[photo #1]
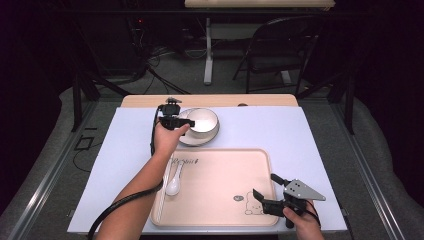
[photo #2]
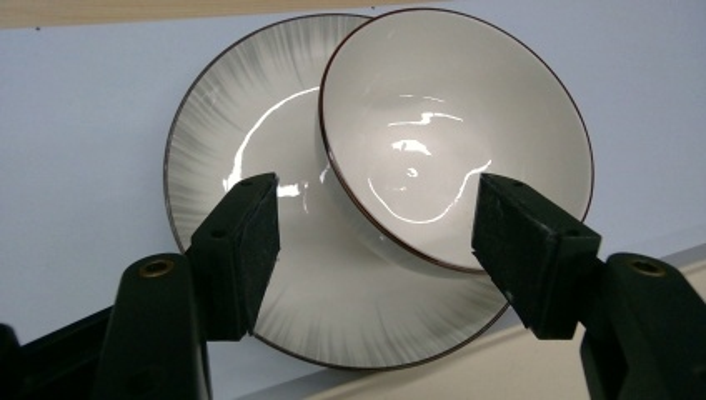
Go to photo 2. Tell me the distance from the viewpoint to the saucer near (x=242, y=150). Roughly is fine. 7 inches
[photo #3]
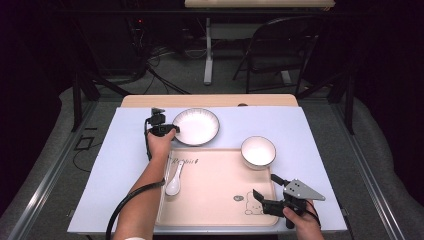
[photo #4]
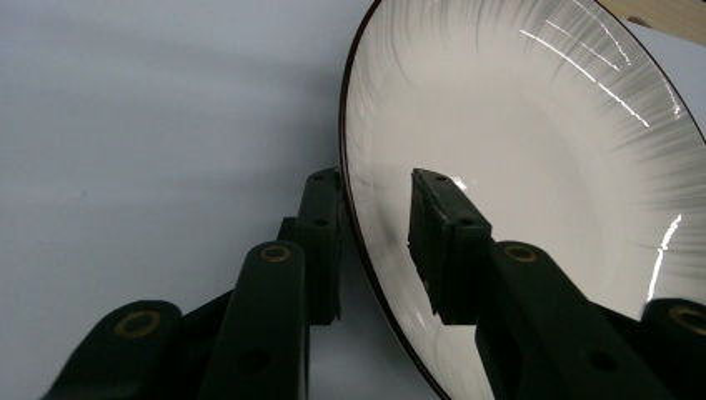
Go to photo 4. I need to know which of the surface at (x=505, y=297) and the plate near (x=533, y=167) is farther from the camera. the plate near (x=533, y=167)
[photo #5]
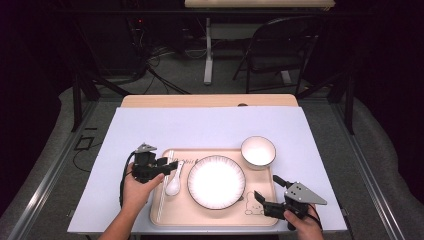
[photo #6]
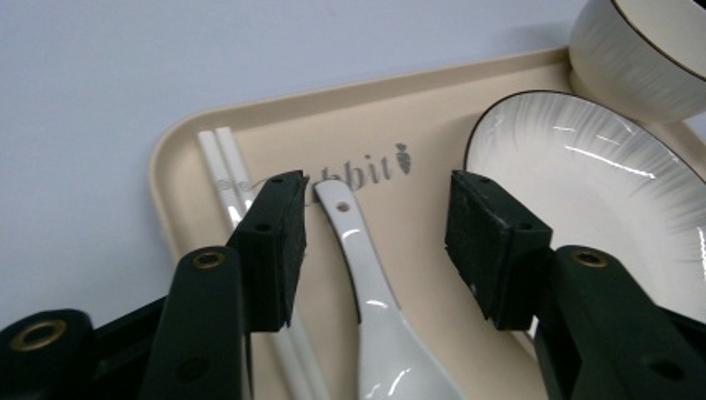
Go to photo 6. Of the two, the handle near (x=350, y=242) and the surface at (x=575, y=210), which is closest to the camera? the handle near (x=350, y=242)
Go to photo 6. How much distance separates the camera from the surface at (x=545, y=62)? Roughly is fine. 11 inches
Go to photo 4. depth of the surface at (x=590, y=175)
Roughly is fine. 7 inches
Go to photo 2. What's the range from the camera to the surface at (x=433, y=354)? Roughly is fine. 6 inches
